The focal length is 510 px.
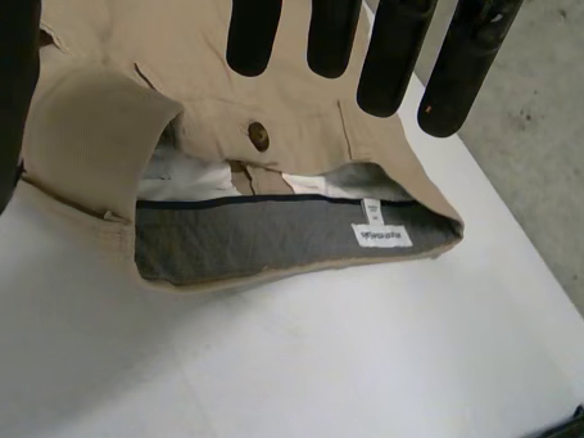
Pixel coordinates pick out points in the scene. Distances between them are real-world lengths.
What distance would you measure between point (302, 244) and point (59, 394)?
159 millimetres

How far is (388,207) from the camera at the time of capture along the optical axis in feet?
1.259

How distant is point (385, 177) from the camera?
0.407 metres

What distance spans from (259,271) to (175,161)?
72 millimetres

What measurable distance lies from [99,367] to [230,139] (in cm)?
15.9

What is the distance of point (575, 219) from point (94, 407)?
594mm

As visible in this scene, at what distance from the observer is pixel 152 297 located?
0.209 meters

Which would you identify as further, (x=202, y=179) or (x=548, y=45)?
(x=548, y=45)

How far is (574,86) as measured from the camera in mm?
582

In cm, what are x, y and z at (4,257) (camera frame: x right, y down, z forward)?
(-10.2, 1.4, 17.3)

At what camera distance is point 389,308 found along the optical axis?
32.8 centimetres

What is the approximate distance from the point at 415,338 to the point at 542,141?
0.389 metres

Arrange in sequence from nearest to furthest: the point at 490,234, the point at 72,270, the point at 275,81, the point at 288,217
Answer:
the point at 72,270 → the point at 288,217 → the point at 275,81 → the point at 490,234

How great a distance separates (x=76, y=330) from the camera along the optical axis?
17.9 cm

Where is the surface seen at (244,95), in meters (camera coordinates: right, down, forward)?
(-0.032, -0.082, 0.330)

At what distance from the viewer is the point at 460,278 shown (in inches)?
16.82

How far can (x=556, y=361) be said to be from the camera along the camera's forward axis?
0.484 metres

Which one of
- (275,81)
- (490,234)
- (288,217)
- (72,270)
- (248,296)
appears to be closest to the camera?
(72,270)

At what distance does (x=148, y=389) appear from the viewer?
18.8 cm

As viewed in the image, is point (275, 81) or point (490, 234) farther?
point (490, 234)

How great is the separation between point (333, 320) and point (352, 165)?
14.1 cm

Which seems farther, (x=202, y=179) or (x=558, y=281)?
(x=558, y=281)

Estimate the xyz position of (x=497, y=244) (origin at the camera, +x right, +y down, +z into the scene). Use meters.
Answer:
(0.210, 0.026, 0.538)
